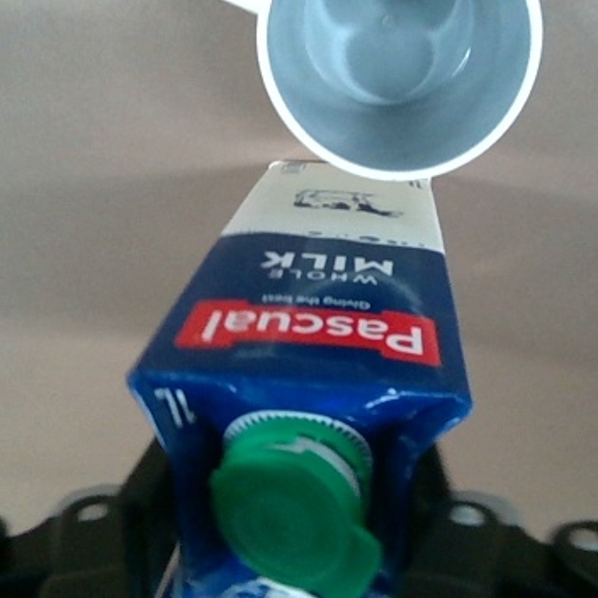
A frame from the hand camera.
- Tell me the sideways offset of the milk at (x=308, y=377) relative to the end effector. (Unit: mm) Answer in JSON. Positive means left.
- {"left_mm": -5}
